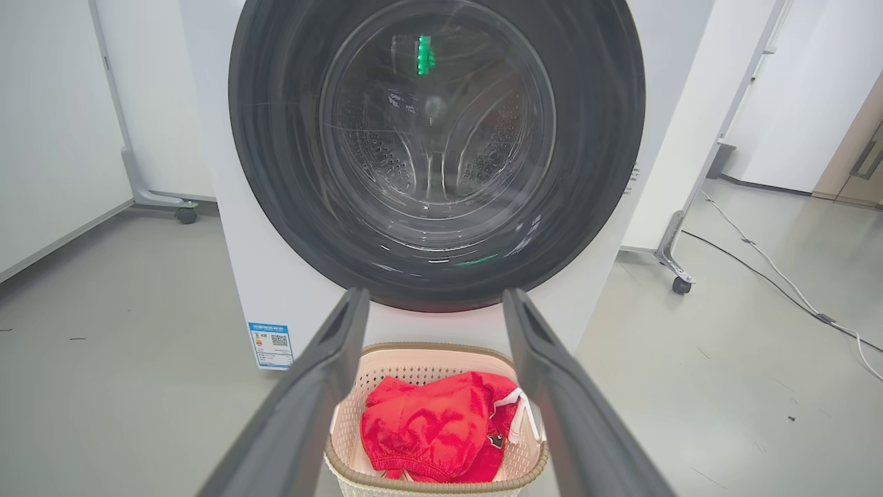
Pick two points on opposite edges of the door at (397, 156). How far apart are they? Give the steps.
True span ≈ 46.5 cm
Endpoints: (239, 156), (635, 156)
Span in the image = 635 - 239 = 396 px
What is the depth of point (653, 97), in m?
0.392
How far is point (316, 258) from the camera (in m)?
0.457
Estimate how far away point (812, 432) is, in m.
0.664
